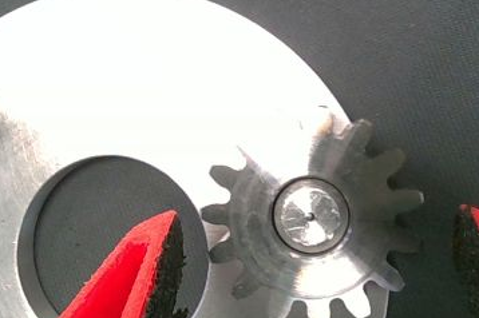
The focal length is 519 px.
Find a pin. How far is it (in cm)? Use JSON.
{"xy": [312, 218], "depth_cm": 9.3}
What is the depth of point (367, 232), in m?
0.093
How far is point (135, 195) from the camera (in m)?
0.133
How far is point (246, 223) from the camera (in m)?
0.096
